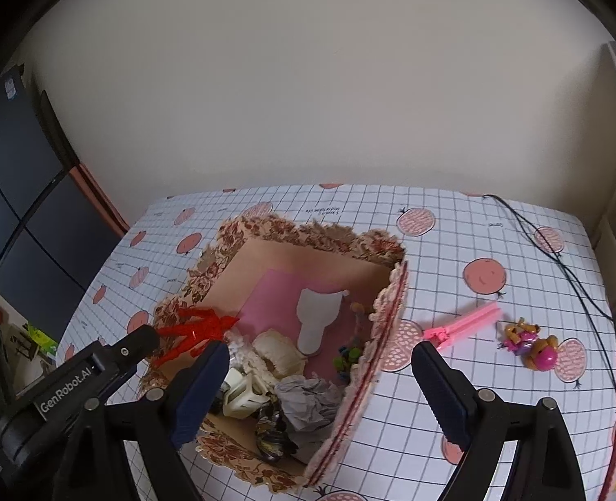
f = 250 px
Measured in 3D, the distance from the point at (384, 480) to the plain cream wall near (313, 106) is 23.1 inches.
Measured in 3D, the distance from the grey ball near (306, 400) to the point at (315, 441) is 1.6 inches.
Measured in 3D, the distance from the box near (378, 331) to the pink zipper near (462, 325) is 5.2 inches.
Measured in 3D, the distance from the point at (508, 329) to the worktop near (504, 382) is 2.5 inches.
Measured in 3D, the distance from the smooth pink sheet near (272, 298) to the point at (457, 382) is 12.1 inches.
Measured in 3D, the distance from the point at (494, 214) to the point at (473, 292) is 7.0 inches.
